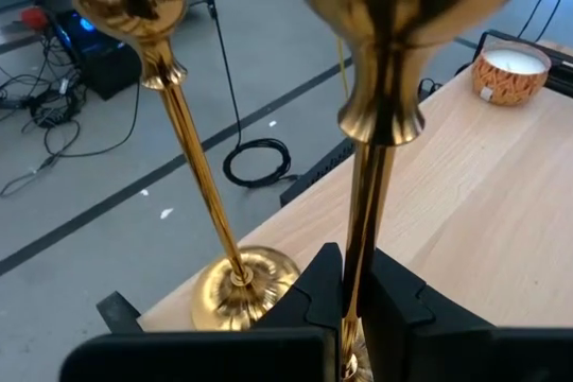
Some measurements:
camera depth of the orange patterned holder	12 in
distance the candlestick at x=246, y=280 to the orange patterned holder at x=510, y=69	11 in
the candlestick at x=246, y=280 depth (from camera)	7 in
